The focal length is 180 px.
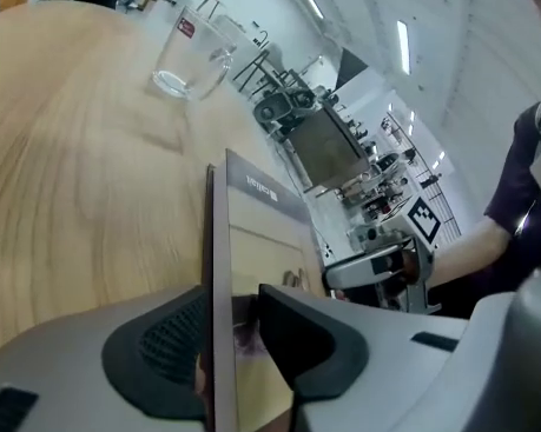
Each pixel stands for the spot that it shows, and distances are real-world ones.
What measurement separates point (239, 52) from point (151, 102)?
281.0 cm

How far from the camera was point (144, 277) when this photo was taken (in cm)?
8.7

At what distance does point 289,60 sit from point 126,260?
6.737 metres

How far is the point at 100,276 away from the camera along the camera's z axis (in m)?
0.067

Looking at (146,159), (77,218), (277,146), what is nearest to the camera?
(77,218)

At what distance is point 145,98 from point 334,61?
715.1 centimetres

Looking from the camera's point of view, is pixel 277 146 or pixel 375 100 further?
pixel 375 100

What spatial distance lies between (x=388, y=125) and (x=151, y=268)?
6.016 meters

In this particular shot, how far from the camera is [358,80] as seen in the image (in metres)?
4.291

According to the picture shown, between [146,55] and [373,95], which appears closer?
[146,55]

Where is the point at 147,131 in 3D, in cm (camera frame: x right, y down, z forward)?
(-10.7, -7.5, 12.5)

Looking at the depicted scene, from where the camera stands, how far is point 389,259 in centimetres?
18.7

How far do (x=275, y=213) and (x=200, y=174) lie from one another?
0.080 m

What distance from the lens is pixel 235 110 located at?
1.018ft

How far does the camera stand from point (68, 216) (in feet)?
0.196

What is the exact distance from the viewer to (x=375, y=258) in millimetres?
190

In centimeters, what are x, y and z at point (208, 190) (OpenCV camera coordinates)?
(-5.8, -2.4, 15.9)

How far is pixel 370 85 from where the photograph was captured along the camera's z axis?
13.743 feet

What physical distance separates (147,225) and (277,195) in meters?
0.118

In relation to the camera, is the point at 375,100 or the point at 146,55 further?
the point at 375,100

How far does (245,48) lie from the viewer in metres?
1.888

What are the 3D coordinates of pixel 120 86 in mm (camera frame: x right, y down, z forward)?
(-143, -128, 111)

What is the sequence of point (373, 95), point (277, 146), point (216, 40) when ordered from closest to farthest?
1. point (216, 40)
2. point (277, 146)
3. point (373, 95)
